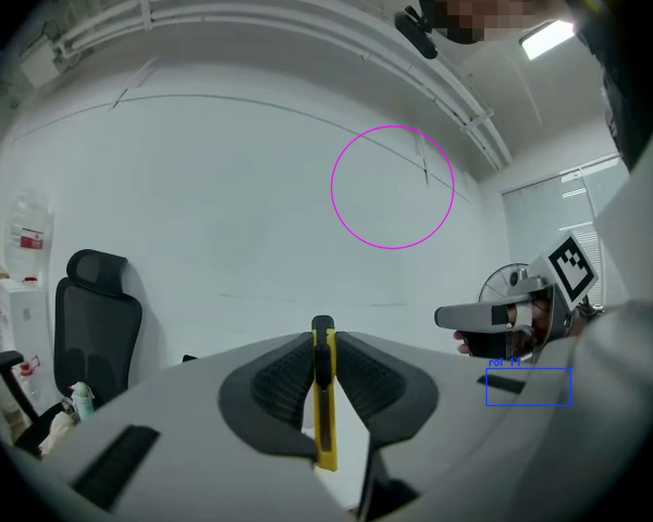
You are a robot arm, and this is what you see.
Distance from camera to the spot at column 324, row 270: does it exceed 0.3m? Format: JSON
{"result": true}

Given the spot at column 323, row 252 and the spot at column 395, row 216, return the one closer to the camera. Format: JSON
{"result": "spot at column 323, row 252"}

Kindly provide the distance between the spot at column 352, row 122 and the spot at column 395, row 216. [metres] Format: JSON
{"result_m": 0.762}

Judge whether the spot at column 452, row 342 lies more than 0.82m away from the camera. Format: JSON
{"result": true}

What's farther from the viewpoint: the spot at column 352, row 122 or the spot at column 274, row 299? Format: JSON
{"result": "spot at column 352, row 122"}

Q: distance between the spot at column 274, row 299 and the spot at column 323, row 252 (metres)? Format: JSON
{"result_m": 0.315}

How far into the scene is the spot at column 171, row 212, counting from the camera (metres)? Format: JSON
{"result_m": 0.545}

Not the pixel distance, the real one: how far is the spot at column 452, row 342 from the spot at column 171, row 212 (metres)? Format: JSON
{"result_m": 2.089}

